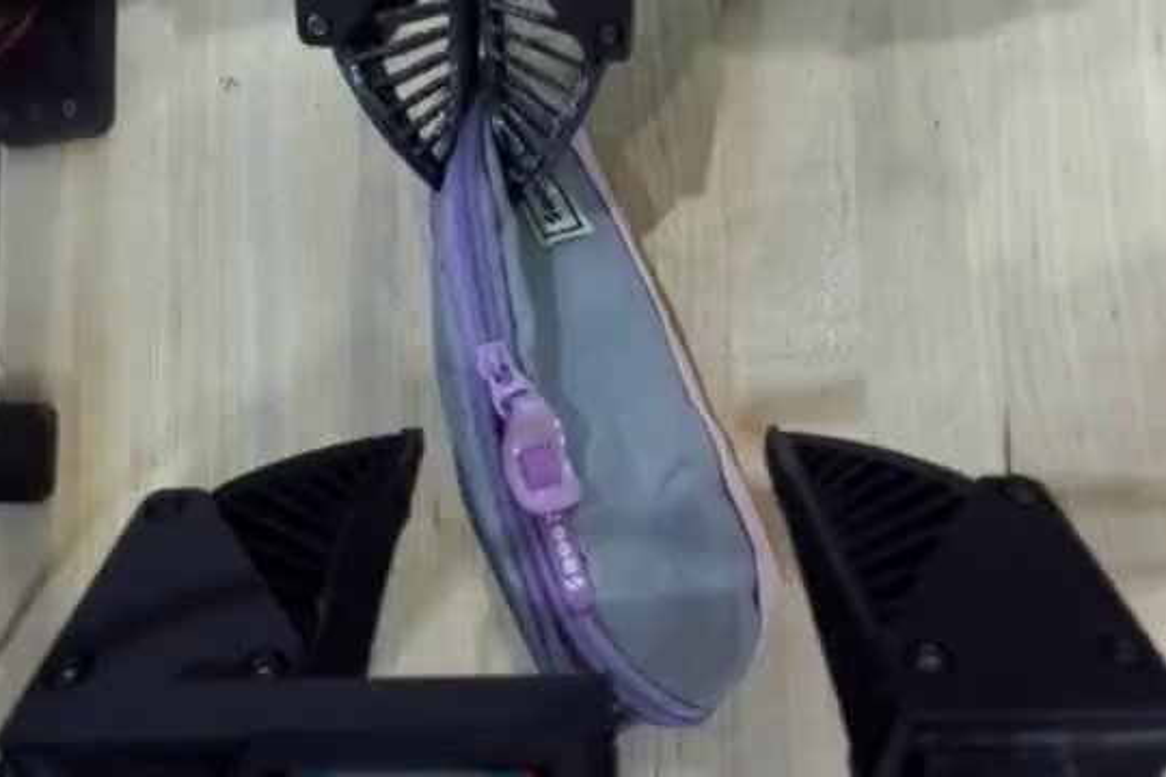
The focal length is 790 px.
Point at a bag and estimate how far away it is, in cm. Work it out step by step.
Location: (605, 488)
Edges: (451, 157), (705, 718)
Span in the image = sqrt((705 - 451)^2 + (718 - 157)^2) = 616 px
Physical span ≈ 17.2 cm
Distance = focal length * physical span / span in the image = 790 * 17.2 / 616 = 22.1 cm
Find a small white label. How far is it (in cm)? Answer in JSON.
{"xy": [558, 219], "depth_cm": 25.8}
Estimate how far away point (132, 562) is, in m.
0.128
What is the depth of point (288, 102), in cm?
35.2
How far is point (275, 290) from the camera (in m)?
0.349
